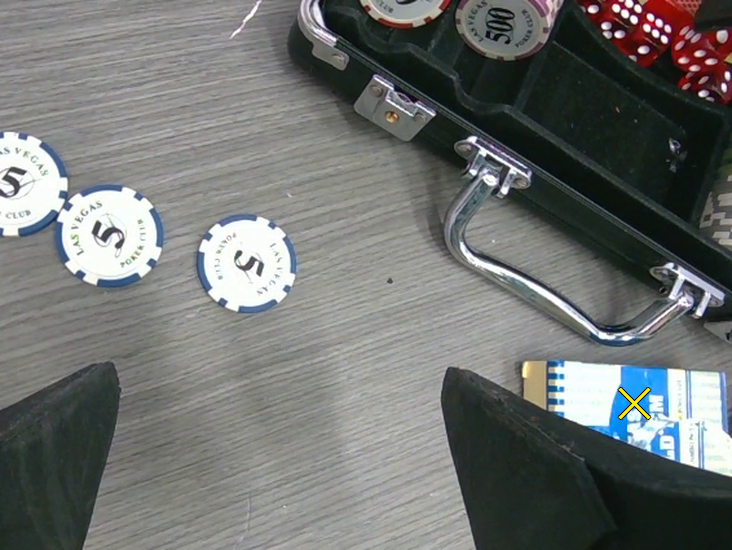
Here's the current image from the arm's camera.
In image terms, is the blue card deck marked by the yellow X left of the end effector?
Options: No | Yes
No
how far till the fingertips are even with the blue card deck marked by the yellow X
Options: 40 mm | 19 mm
40 mm
